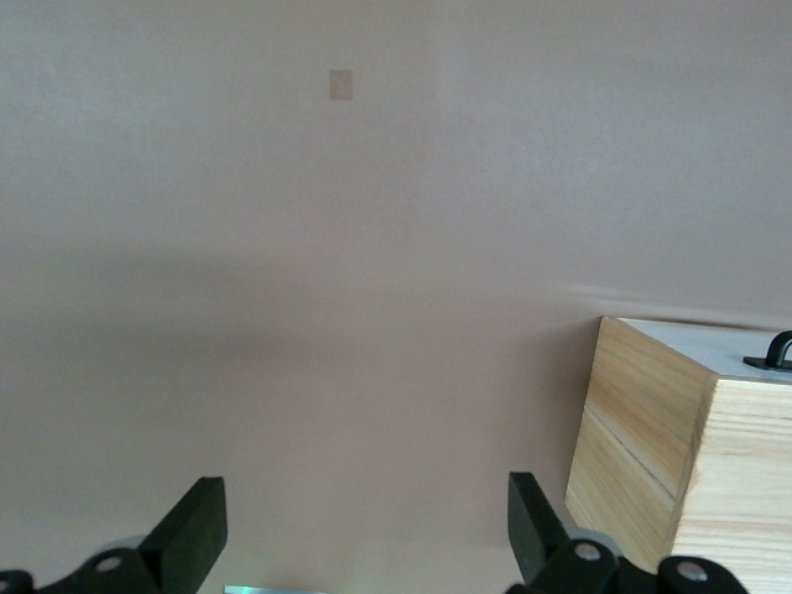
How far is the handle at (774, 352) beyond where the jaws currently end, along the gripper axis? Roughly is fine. roughly 259 mm
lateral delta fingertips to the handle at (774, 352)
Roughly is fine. right 342 mm
